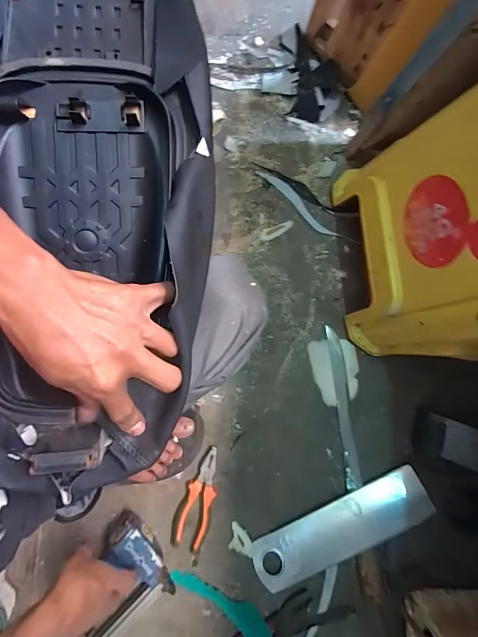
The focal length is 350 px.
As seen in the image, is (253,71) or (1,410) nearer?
(1,410)

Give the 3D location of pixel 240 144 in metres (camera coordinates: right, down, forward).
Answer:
(0.001, -0.386, 0.696)

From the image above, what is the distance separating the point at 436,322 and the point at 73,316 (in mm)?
453

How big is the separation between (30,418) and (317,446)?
1.671 feet

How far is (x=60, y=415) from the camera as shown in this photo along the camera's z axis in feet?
1.082

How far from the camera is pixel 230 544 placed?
69.3 centimetres

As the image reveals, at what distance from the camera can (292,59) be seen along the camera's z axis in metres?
0.691

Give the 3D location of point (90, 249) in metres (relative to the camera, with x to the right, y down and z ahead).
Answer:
(-0.163, -0.079, 0.362)

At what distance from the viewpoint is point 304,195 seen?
0.704 metres

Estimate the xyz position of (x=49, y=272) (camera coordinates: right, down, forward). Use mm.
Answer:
(-142, -37, 249)

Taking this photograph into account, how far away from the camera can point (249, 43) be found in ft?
2.278

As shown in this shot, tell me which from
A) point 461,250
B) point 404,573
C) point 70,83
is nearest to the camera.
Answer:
point 70,83

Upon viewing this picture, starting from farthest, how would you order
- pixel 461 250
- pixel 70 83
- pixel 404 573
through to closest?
1. pixel 404 573
2. pixel 461 250
3. pixel 70 83

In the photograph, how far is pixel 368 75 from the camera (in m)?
0.639

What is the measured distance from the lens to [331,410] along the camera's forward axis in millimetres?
699

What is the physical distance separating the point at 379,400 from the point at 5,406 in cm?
59.6

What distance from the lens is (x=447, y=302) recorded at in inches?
18.07

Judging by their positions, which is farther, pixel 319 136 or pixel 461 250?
pixel 319 136

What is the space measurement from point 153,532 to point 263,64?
0.952 meters

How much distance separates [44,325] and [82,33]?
35.2cm

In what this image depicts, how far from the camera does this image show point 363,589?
0.685 m

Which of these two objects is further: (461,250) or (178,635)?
(178,635)

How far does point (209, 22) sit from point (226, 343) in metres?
0.767
